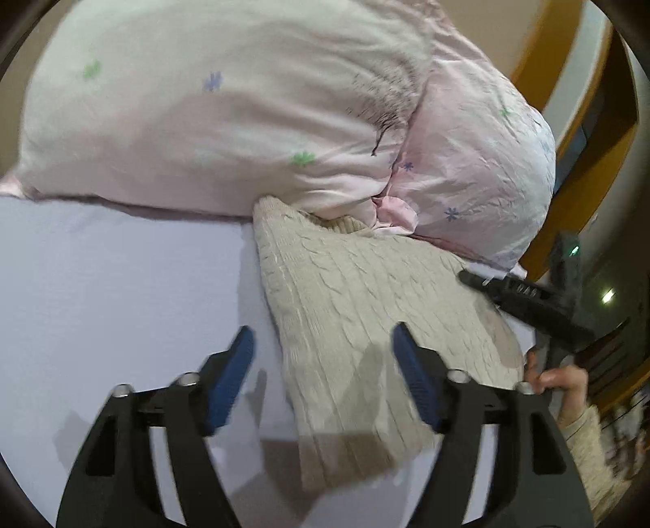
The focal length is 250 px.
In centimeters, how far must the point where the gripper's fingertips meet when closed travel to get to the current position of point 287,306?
3.3

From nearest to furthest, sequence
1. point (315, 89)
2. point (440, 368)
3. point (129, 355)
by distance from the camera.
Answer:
point (440, 368)
point (129, 355)
point (315, 89)

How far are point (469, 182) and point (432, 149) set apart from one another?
0.233 feet

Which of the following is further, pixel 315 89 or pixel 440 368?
pixel 315 89

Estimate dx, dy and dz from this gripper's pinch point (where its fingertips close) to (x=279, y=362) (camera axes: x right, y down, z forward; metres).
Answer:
(-0.030, 0.032, 0.030)

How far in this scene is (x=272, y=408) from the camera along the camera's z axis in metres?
0.136

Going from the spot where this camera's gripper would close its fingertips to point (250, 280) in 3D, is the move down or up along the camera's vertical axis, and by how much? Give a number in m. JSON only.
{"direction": "up", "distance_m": 0.022}

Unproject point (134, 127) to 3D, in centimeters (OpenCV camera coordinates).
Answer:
(-15.9, -11.5, 14.1)

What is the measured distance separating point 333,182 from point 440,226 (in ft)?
0.617

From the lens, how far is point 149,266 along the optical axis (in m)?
0.166

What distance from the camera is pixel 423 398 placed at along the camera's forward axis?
0.247 feet

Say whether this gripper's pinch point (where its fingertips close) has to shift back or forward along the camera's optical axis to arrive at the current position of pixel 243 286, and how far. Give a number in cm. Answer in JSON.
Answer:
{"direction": "forward", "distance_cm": 6.3}

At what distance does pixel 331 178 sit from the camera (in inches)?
9.84

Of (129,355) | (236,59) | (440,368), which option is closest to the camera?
(440,368)

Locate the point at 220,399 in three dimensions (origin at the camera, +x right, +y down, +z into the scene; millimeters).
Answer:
(-36, 46, 72)

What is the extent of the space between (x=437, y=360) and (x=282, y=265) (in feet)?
0.399

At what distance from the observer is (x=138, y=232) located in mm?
182

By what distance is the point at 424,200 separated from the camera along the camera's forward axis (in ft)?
1.039

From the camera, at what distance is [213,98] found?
159 millimetres

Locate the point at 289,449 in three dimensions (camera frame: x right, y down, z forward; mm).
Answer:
(-21, 111, 120)

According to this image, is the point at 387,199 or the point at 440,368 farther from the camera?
the point at 387,199

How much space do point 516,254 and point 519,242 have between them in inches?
1.59

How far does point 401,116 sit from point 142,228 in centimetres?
31.1

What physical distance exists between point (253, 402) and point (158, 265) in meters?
0.129

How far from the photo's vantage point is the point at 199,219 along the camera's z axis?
222 mm

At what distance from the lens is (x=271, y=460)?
111 millimetres

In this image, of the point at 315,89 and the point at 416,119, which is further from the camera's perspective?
the point at 416,119
